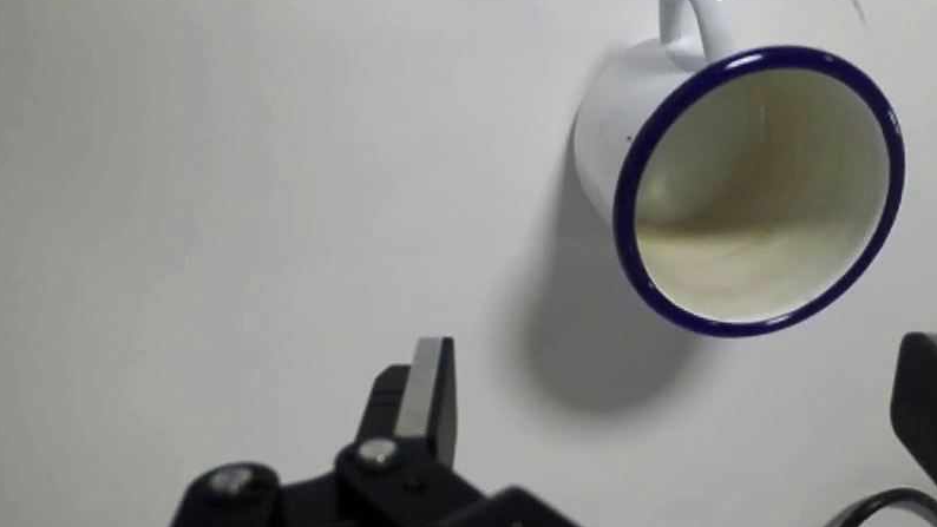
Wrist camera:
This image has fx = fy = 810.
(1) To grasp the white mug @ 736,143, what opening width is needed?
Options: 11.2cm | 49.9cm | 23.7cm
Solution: 11.2cm
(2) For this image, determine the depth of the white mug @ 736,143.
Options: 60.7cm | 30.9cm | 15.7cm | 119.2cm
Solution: 30.9cm
